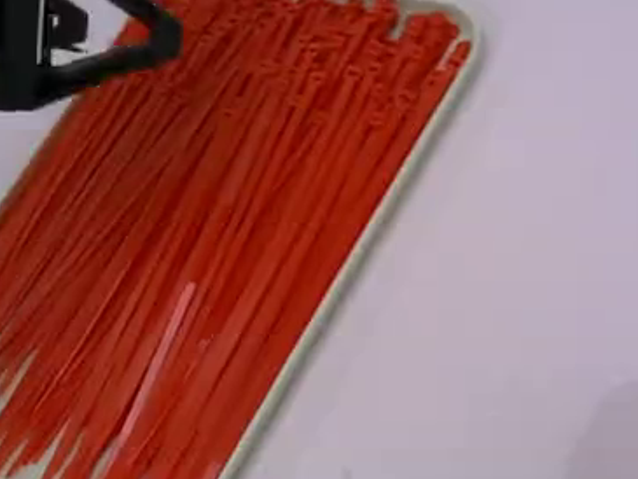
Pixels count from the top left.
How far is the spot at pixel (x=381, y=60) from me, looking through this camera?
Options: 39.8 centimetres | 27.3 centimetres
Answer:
39.8 centimetres
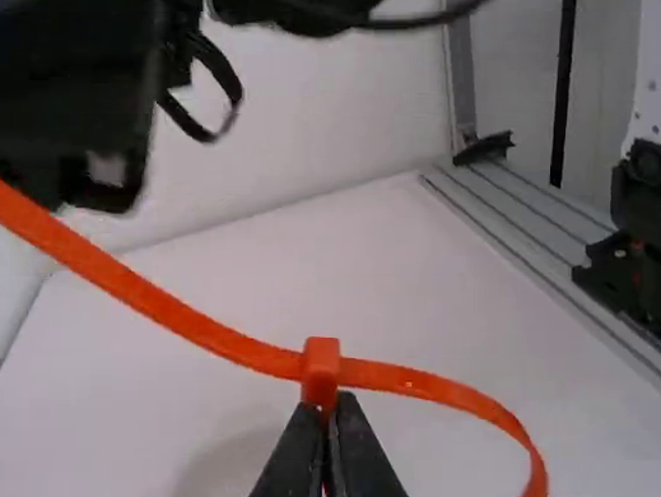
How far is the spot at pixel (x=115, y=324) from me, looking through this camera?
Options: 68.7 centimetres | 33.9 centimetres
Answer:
68.7 centimetres
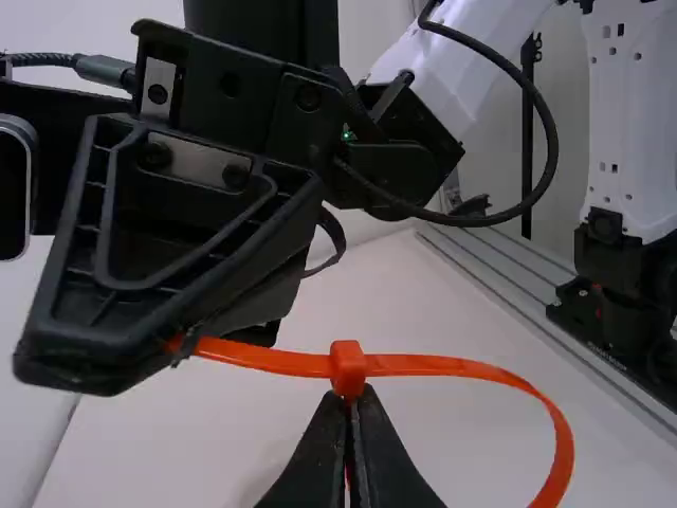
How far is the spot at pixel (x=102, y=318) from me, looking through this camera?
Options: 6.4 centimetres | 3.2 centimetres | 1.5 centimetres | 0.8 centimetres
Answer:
6.4 centimetres
